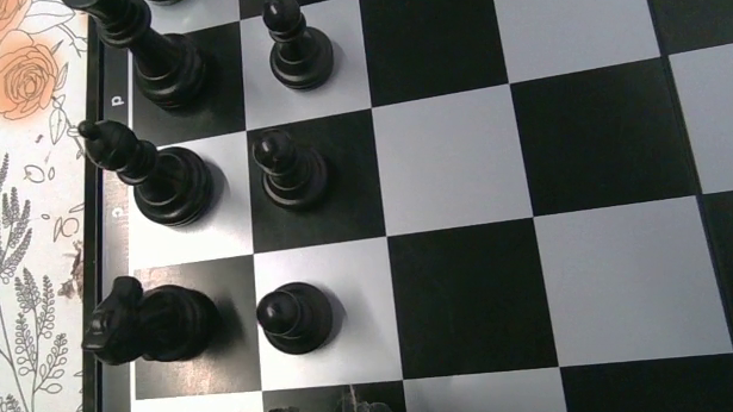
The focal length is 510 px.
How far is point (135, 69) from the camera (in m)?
0.137
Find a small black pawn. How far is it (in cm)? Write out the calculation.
Pixel: (292, 309)
Edge pixels: (264, 334), (329, 302)
Apparent size = sqrt((329 - 264)^2 + (334 - 302)^2) = 72 px
Actual size: about 1.6 cm
Distance = focal length * actual size / apparent size = 510 * 1.6 / 72 = 11.3 cm
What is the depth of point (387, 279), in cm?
11.4
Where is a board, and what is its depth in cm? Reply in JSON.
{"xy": [559, 249], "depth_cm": 10.8}
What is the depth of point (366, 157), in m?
0.120
